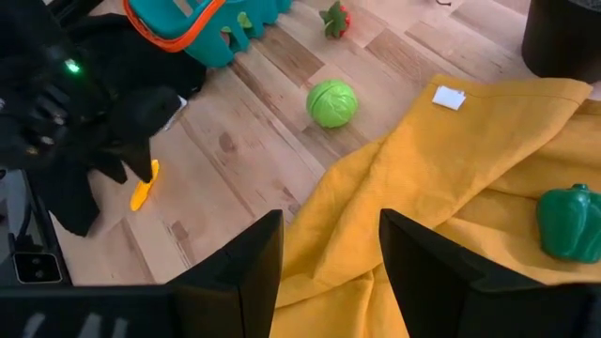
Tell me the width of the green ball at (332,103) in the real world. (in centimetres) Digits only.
4.9
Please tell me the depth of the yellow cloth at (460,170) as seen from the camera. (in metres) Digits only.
0.263
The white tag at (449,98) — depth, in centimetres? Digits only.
29.1
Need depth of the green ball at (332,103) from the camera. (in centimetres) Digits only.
30.3
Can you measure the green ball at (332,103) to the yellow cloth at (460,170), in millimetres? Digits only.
132
